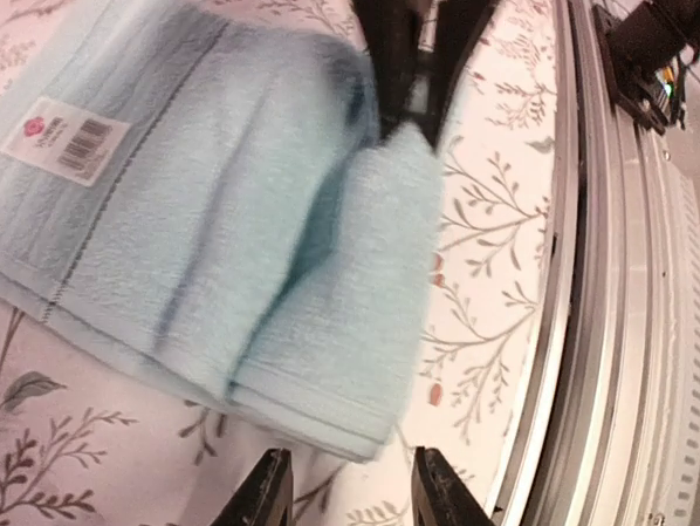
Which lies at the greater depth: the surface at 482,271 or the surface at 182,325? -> the surface at 482,271
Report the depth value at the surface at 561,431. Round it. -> 16 centimetres
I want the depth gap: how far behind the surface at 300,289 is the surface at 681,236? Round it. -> 13 centimetres
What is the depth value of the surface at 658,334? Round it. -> 19 centimetres
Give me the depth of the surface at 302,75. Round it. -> 15 centimetres
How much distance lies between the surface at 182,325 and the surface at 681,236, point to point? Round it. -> 32 centimetres
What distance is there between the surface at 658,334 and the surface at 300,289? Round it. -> 22 centimetres
